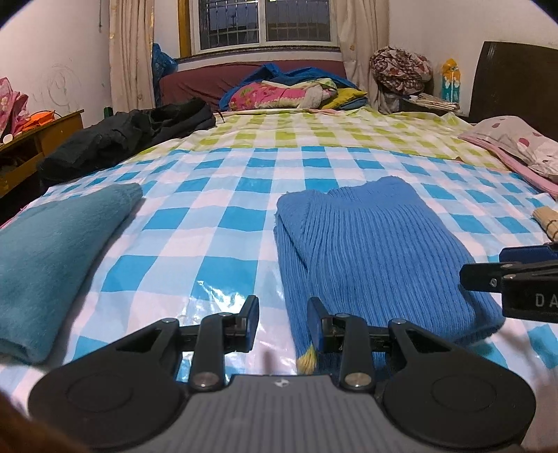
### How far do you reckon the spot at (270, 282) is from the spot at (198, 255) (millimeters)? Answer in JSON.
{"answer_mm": 83}

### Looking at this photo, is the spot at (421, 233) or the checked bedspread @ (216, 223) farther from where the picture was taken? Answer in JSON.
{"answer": "checked bedspread @ (216, 223)"}

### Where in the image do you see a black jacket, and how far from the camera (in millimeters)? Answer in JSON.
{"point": [129, 136], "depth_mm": 630}

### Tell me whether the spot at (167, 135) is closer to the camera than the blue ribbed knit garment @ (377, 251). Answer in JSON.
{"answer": false}

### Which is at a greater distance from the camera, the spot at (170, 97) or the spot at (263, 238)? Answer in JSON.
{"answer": "spot at (170, 97)"}

